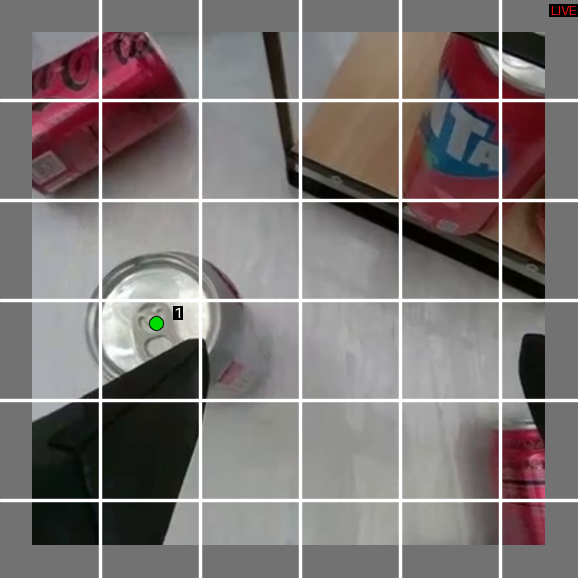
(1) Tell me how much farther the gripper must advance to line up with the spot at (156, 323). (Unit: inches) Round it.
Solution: 3 in.
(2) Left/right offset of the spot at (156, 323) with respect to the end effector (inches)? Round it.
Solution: 3 in to the left.
